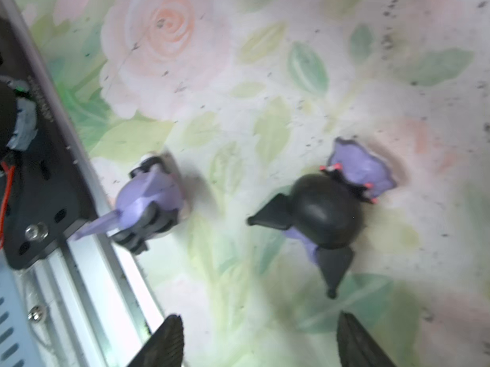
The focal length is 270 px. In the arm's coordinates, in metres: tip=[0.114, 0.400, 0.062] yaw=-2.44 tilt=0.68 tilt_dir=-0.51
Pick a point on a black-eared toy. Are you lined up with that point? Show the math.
Black-eared toy: pixel (326, 213)
Spot straight below the gripper: (283, 292)
Offset right in the picture ≈ 0.025 m
Offset up in the picture ≈ 0.038 m
Picture right, in the arm's axes = (cos(yaw), sin(yaw)) = (cos(-2.44), sin(-2.44)) = (-0.764, -0.645)
Picture up, in the arm's axes = (-sin(yaw), cos(yaw)) = (0.645, -0.764)
Move = offset right * picture right + offset up * picture up = 0.025 * (-0.764, -0.645) + 0.038 * (0.645, -0.764) = (0.005, -0.045) m
New position = tip + move = (0.114, 0.400) + (0.005, -0.045) = (0.119, 0.355) m
Distance to move = sqrt(0.005^2 + (-0.045)^2) = 0.045 m
Lined up (within 0.02 m)? 0.045 >= 0.02, so no
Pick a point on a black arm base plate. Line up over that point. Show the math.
Black arm base plate: pixel (22, 155)
Spot straight below the gripper: (283, 292)
Offset right in the picture ≈ -0.187 m
Offset up in the picture ≈ 0.081 m
Picture right, in the arm's axes = (cos(yaw), sin(yaw)) = (cos(-2.44), sin(-2.44)) = (-0.764, -0.645)
Picture up, in the arm's axes = (-sin(yaw), cos(yaw)) = (0.645, -0.764)
Move = offset right * picture right + offset up * picture up = -0.187 * (-0.764, -0.645) + 0.081 * (0.645, -0.764) = (0.195, 0.059) m
New position = tip + move = (0.114, 0.400) + (0.195, 0.059) = (0.309, 0.459) m
Distance to move = sqrt(0.195^2 + 0.059^2) = 0.204 m
Lined up to begin with (within 0.02 m)? 0.204 >= 0.02, so no
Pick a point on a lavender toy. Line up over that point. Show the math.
Lavender toy: pixel (150, 201)
Spot straight below the gripper: (283, 292)
Offset right in the picture ≈ -0.057 m
Offset up in the picture ≈ 0.044 m
Picture right, in the arm's axes = (cos(yaw), sin(yaw)) = (cos(-2.44), sin(-2.44)) = (-0.764, -0.645)
Picture up, in the arm's axes = (-sin(yaw), cos(yaw)) = (0.645, -0.764)
Move = offset right * picture right + offset up * picture up = -0.057 * (-0.764, -0.645) + 0.044 * (0.645, -0.764) = (0.072, 0.003) m
New position = tip + move = (0.114, 0.400) + (0.072, 0.003) = (0.186, 0.403) m
Distance to move = sqrt(0.072^2 + 0.003^2) = 0.072 m
Lined up to begin with (within 0.02 m)? 0.072 >= 0.02, so no
